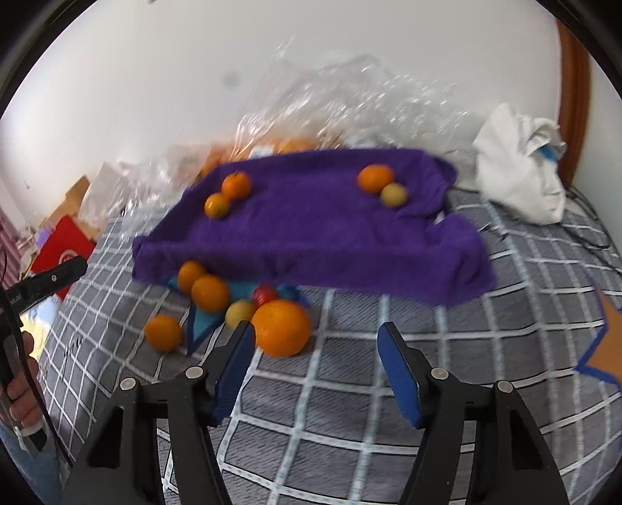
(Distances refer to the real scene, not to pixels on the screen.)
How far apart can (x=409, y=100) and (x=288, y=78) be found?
21.9cm

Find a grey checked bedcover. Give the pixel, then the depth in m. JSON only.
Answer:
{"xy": [386, 391], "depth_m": 0.127}

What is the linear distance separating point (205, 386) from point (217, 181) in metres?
0.349

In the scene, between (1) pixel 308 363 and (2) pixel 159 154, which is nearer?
(1) pixel 308 363

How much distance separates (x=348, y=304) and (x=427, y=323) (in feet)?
0.200

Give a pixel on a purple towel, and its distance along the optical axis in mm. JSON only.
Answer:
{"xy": [331, 225], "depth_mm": 240}

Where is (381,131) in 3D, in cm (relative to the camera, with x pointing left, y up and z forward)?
(-10.0, 20.5, 31.9)

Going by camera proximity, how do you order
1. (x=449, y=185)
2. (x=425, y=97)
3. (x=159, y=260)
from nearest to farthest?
(x=159, y=260), (x=449, y=185), (x=425, y=97)

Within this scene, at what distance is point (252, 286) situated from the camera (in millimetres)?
205

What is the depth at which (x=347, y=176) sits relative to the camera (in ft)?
0.998

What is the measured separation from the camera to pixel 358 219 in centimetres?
23.9

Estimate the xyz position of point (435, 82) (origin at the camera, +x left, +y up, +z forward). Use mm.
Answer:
(-212, 324, 293)

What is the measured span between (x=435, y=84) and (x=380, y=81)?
0.320 feet

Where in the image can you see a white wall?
(155, 78)

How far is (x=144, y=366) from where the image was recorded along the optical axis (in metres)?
0.159

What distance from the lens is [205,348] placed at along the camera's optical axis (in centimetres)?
17.0

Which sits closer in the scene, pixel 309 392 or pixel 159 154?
pixel 309 392

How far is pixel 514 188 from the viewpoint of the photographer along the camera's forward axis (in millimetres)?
185

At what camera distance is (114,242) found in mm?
331

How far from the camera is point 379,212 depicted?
24.0 cm
